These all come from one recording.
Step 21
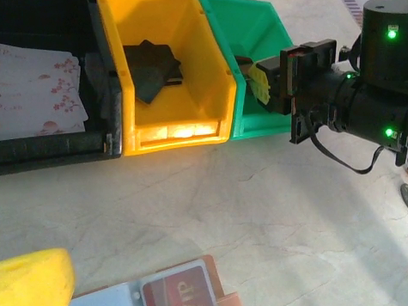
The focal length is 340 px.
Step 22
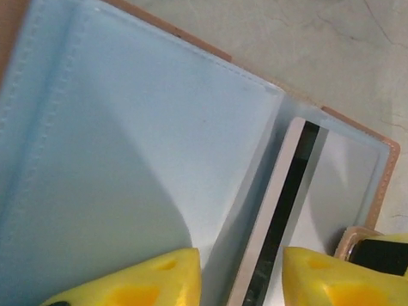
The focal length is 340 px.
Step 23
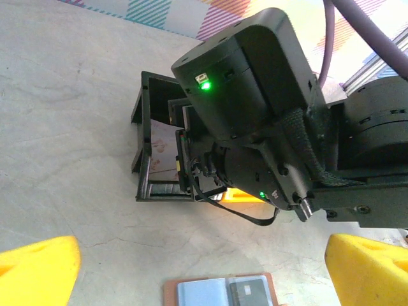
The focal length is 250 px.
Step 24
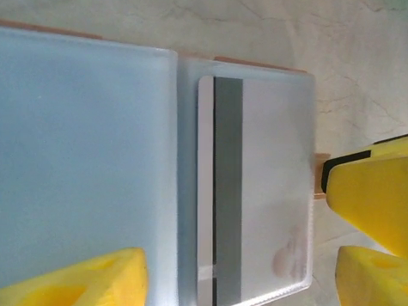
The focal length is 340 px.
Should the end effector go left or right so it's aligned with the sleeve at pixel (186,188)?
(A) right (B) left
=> B
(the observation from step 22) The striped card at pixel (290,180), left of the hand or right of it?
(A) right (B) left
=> A
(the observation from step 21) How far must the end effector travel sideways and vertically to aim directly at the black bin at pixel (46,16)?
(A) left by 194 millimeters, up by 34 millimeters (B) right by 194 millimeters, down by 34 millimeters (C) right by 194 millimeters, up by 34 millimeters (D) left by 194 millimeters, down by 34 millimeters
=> A
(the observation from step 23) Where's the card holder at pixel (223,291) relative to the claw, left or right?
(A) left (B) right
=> B
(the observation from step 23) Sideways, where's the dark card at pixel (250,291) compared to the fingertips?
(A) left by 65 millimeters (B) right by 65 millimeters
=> B
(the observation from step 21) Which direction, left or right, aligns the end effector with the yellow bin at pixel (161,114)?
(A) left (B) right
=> A
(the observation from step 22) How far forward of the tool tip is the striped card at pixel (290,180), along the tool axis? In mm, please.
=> 20 millimeters
